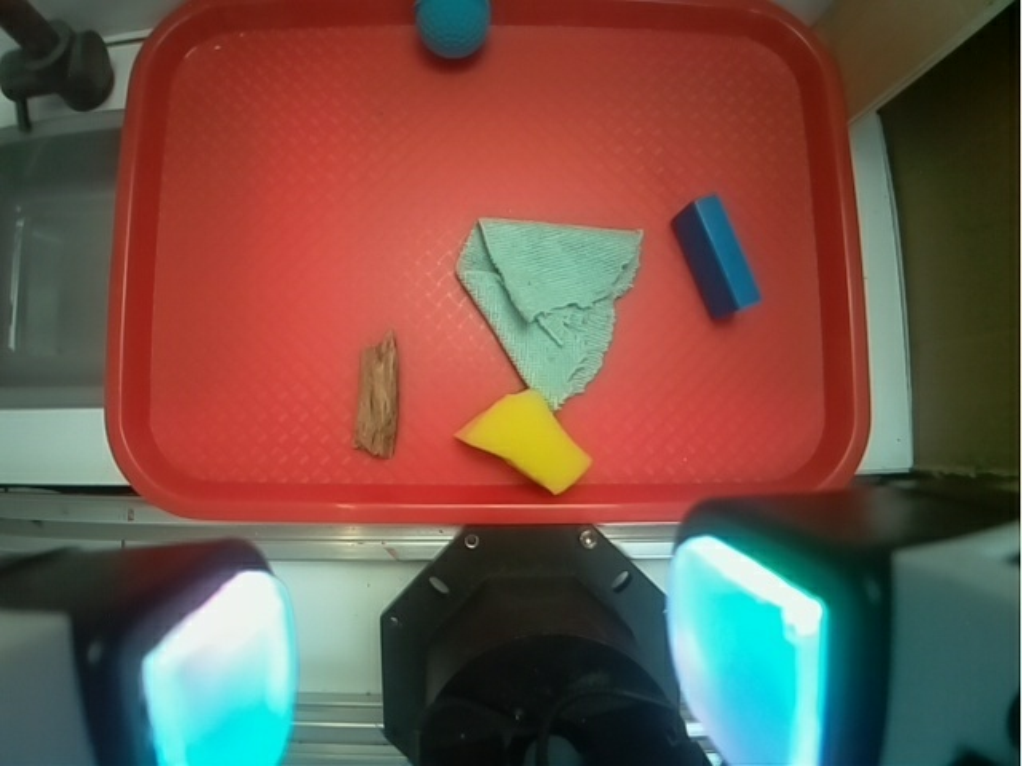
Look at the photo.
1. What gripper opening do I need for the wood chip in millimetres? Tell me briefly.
About 22 millimeters, judging by the image.
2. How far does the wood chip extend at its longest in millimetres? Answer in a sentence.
I'd guess 63 millimeters.
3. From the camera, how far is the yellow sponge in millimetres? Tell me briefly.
Somewhere near 253 millimeters.
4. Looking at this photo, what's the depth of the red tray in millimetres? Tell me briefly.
Estimated at 287 millimeters.
